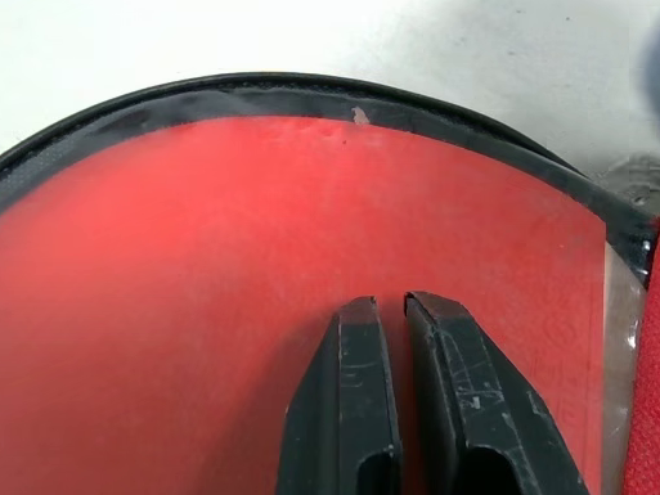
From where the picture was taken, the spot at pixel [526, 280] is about 11.7cm away.
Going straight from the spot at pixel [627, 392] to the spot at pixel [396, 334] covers 4.8cm.
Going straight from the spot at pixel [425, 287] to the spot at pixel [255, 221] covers 4.2cm.
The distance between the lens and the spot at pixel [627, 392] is 10.0cm.
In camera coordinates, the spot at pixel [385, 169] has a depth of 13.1cm.
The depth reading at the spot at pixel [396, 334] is 10.3cm.
